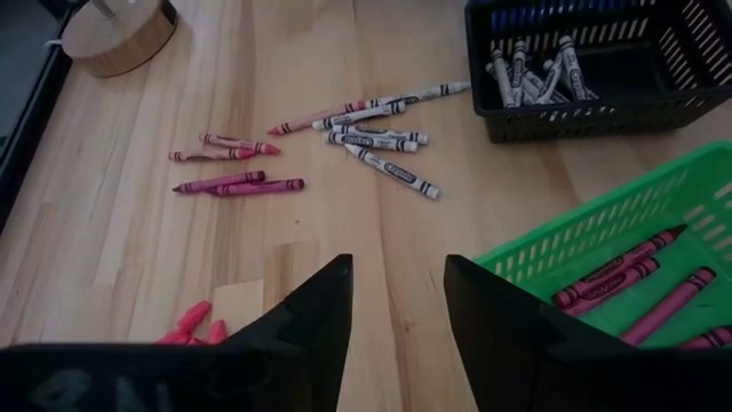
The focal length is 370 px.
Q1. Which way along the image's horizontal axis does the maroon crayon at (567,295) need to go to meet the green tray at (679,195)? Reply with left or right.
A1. right

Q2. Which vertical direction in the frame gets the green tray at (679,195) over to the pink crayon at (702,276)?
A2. down

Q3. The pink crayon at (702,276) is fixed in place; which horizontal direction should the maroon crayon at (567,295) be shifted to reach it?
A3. right

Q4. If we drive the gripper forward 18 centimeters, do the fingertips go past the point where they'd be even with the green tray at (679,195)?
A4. yes

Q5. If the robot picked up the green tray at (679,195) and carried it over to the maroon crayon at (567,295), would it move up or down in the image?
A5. down

